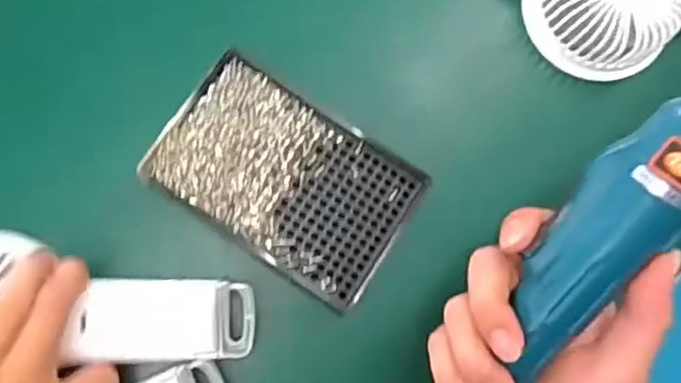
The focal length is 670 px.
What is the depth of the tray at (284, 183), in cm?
37.2
